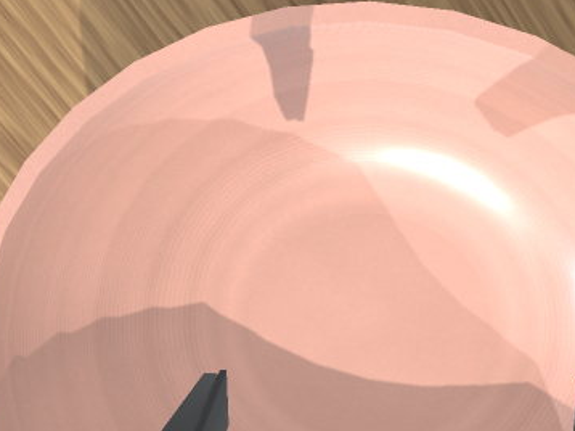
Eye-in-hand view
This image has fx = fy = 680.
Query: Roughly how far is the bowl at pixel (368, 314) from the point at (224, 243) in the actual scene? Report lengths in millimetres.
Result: Best guess: 39 mm.
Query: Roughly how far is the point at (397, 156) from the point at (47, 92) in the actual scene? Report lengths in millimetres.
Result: Best guess: 84 mm.
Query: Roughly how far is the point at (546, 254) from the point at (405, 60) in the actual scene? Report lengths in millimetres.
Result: Best guess: 59 mm.
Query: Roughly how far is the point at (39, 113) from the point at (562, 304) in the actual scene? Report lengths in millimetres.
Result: Best guess: 132 mm.
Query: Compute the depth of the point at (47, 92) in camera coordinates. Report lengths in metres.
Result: Estimated at 0.167 m.
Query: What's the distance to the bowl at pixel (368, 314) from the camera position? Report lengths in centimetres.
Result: Maybe 16.5 cm.
